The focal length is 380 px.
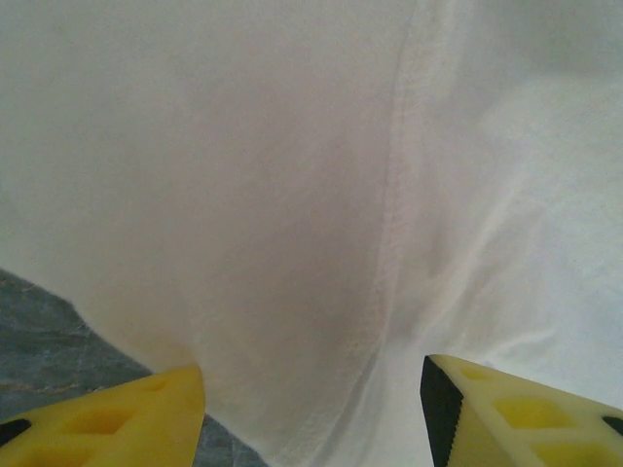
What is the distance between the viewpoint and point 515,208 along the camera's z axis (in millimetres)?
119

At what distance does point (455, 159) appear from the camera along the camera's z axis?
0.360 ft

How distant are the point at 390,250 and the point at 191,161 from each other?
0.206 ft

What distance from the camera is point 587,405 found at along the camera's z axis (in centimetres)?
6.6

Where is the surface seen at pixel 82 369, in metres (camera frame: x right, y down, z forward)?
(-0.067, 0.040, 0.113)

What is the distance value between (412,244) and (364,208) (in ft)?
0.07

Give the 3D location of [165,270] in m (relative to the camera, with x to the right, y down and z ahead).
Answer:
(-0.039, 0.010, 0.107)

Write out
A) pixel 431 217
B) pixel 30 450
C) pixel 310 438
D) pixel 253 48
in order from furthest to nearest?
pixel 310 438, pixel 431 217, pixel 253 48, pixel 30 450

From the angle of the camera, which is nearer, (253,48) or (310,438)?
(253,48)

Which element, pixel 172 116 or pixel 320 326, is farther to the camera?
pixel 320 326

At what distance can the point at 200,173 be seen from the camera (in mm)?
99

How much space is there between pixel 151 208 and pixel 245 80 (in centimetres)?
4.1

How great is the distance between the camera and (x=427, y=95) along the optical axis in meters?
0.10

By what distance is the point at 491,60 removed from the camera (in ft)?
0.33

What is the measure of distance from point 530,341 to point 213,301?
0.12 m

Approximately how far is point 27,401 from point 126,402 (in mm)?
65

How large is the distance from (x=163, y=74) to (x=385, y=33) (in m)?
0.06

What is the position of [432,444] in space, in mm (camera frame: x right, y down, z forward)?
(29, 49, 88)

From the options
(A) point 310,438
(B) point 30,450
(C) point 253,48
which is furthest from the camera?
(A) point 310,438

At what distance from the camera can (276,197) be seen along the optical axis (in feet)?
0.34

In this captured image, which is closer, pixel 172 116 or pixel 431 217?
pixel 172 116

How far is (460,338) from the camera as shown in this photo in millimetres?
133

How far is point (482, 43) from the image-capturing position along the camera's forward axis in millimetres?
100
